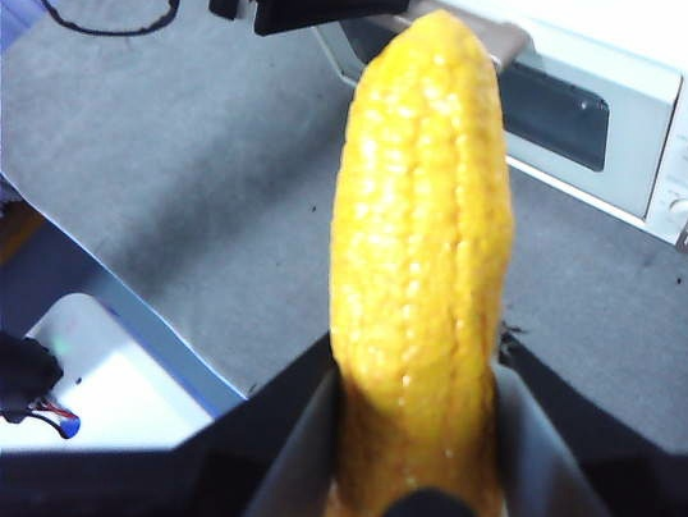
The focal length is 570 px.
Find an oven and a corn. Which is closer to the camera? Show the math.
Oven: at (640, 94), depth ~ 28.7 cm
Corn: at (416, 207), depth ~ 9.8 cm
Compare the depths: 9.8 < 28.7
Closer to the camera: corn
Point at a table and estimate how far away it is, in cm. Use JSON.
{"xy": [255, 181], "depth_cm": 53.4}
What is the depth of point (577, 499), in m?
0.077
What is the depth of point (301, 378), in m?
0.103
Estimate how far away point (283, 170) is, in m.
0.532
